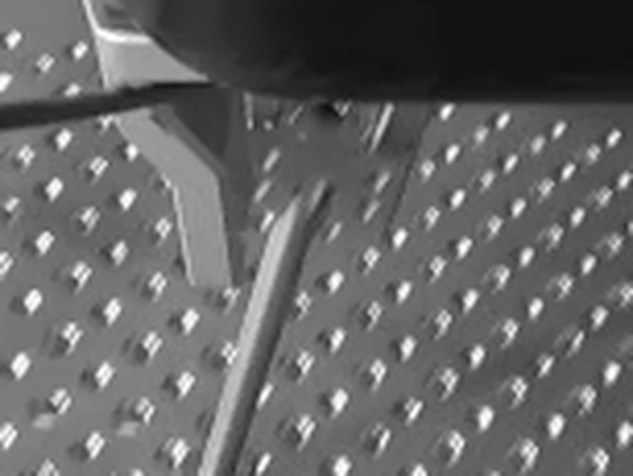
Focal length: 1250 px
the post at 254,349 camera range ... 252 mm.
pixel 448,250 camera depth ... 370 mm.
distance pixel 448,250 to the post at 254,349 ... 130 mm.
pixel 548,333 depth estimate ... 357 mm.
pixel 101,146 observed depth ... 367 mm.
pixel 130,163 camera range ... 365 mm.
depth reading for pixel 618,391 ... 349 mm.
